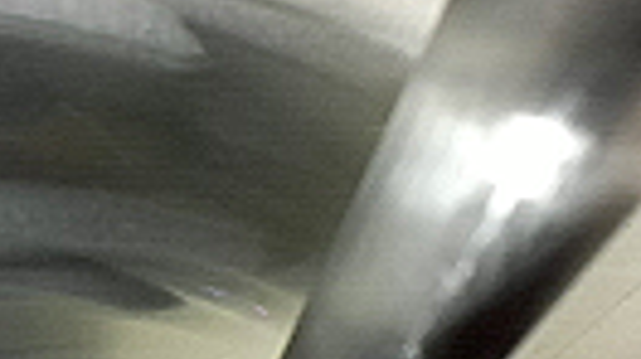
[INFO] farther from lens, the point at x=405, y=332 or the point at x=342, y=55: point at x=342, y=55
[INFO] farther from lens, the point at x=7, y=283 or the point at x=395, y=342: point at x=7, y=283
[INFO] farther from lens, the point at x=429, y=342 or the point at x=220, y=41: point at x=220, y=41
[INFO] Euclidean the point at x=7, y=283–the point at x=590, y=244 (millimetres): 154
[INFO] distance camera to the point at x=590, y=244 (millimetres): 62
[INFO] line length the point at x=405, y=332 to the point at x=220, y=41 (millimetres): 75
